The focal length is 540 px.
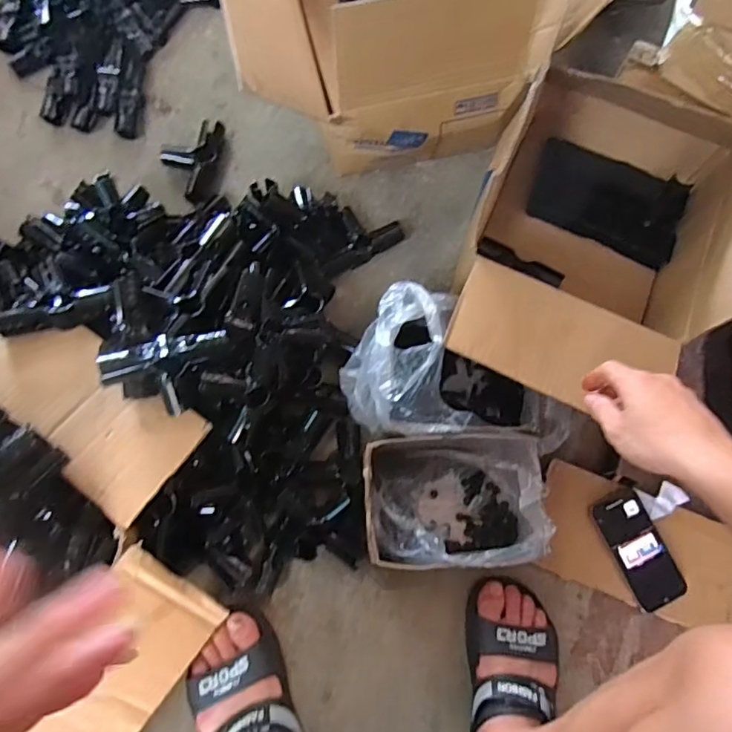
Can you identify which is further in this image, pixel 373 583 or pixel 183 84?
pixel 183 84

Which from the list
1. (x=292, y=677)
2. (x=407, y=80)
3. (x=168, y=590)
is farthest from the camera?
(x=407, y=80)

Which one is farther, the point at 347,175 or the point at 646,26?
the point at 646,26

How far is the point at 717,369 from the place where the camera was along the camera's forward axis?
0.774 meters

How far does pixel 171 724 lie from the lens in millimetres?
611

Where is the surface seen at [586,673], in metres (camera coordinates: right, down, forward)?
(0.270, 0.378, 0.669)

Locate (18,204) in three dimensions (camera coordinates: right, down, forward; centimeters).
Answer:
(-50.4, -23.4, 78.9)

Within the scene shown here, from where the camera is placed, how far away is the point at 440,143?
816 millimetres

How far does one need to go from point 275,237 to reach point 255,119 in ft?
0.902

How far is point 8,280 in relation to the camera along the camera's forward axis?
0.684 meters

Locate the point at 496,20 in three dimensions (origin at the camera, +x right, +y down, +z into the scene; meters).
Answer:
(0.167, -0.443, 0.699)

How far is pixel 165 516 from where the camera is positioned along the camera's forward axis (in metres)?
0.600

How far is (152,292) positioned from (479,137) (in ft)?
1.754

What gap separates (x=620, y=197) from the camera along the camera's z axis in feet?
2.726

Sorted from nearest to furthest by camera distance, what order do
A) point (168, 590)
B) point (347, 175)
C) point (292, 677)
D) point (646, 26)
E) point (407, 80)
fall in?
1. point (168, 590)
2. point (292, 677)
3. point (407, 80)
4. point (347, 175)
5. point (646, 26)

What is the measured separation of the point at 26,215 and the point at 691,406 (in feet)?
2.824

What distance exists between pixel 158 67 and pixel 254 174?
0.244m

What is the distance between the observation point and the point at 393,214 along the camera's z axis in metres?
0.848

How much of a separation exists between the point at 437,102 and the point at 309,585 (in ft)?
2.192

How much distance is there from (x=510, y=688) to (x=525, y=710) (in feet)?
0.080

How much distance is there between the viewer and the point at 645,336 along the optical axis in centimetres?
64.5

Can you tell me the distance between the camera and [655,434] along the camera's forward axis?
43.9cm

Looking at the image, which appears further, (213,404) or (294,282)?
(294,282)
